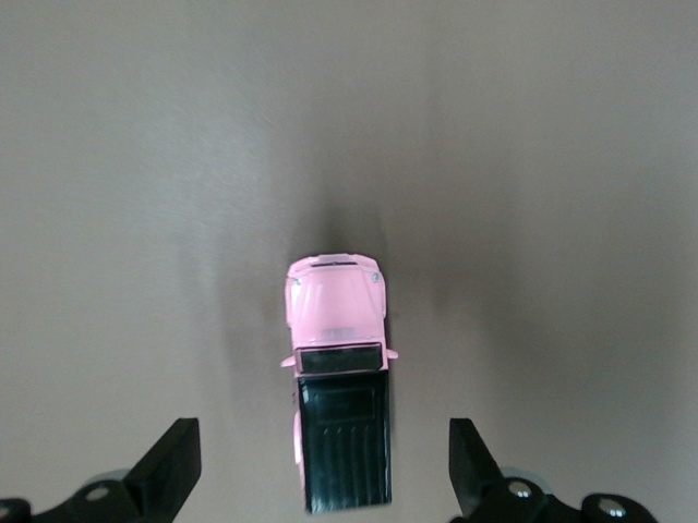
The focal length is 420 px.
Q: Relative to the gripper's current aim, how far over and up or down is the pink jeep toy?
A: Right by 0.002 metres / up by 0.046 metres
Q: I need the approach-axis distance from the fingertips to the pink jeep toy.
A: ~0.050 metres
